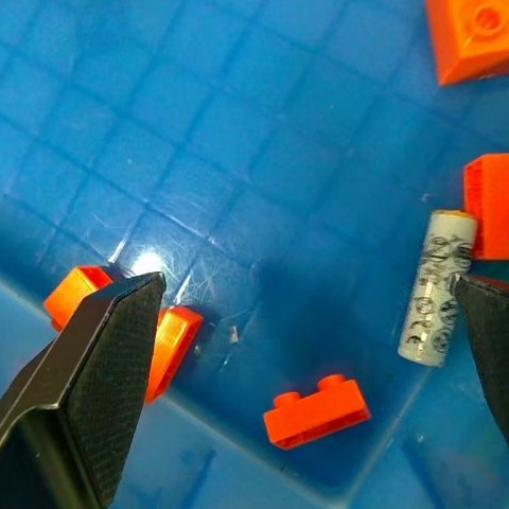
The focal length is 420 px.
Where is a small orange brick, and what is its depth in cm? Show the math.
Position in the image: (497, 206)
Opposite edges: (496, 153), (496, 260)
Apparent size = 260 - 153 = 107 px
True size: about 3.2 cm
Depth = focal length * true size / apparent size = 420 * 3.2 / 107 = 12.6 cm
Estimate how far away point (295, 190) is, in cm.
14.5
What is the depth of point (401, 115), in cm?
14.0
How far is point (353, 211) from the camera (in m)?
0.141
